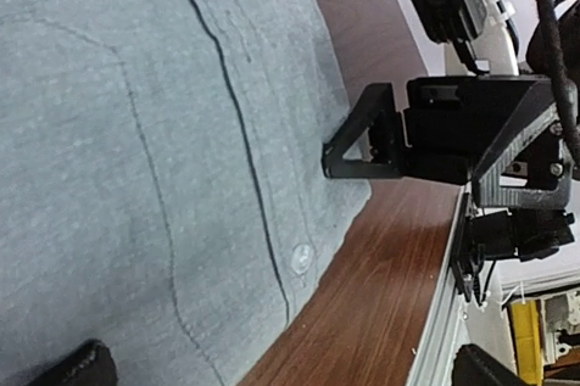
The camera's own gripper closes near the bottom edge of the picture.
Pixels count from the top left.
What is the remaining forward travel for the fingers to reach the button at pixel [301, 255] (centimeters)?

10 cm

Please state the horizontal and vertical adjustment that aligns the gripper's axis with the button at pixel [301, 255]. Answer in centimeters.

right 1 cm and down 4 cm

